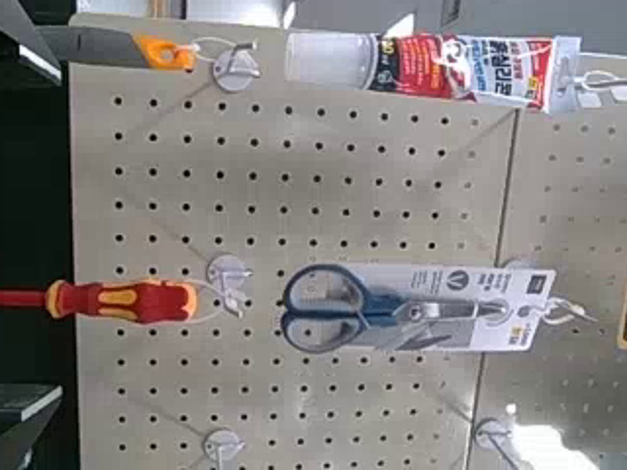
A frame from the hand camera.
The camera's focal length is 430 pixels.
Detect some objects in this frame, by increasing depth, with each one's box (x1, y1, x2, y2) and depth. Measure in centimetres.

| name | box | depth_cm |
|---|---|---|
| silicone sealant tube | [286, 33, 580, 114] | 29.2 |
| blue handled scissors | [280, 264, 449, 354] | 31.4 |
| metal pegboard hook | [212, 39, 261, 92] | 35.5 |
| metal pegboard hook | [206, 255, 253, 317] | 38.6 |
| metal pegboard hook | [202, 429, 245, 470] | 41.3 |
| metal pegboard hook | [472, 417, 519, 470] | 44.7 |

